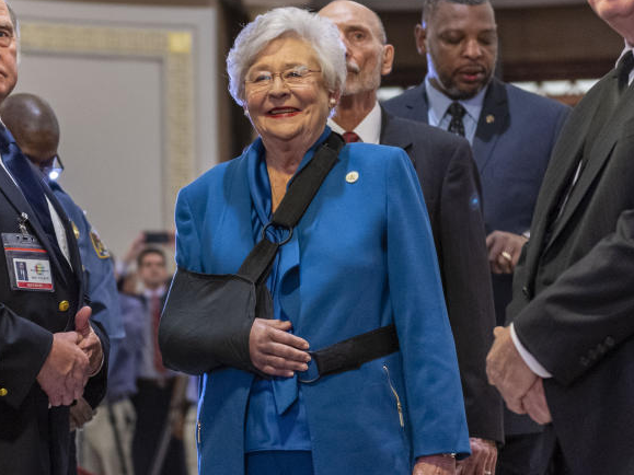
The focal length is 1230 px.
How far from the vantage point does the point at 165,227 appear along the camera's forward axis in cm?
790

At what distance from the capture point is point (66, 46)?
782 centimetres

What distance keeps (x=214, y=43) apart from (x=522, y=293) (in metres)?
6.13

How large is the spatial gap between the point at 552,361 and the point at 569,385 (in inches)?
2.6

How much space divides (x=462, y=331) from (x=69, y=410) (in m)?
0.89

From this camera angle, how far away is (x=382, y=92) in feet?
29.9

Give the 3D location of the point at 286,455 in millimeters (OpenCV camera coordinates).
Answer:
(-55, 391, 2227)

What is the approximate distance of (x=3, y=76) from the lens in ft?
9.13

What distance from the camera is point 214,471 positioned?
7.29ft

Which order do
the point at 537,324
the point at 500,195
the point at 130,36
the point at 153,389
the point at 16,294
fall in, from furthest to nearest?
1. the point at 130,36
2. the point at 153,389
3. the point at 500,195
4. the point at 16,294
5. the point at 537,324

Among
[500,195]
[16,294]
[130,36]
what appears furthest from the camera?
[130,36]

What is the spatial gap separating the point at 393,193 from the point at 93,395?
36.7 inches

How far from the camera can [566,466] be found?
2.15 meters

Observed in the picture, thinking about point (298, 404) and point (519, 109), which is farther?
point (519, 109)

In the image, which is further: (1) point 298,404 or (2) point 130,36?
(2) point 130,36

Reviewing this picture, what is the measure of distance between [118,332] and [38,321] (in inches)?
63.3

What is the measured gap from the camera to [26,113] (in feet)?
13.5

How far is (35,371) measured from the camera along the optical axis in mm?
2380

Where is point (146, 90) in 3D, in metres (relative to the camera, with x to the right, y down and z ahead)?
(-1.12, -0.96, 8.03)

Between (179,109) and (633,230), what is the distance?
6.28 metres

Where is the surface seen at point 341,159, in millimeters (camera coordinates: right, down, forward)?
(47, -152, 2399)

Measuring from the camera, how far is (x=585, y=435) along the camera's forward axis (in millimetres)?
2048

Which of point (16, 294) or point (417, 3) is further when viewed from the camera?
point (417, 3)
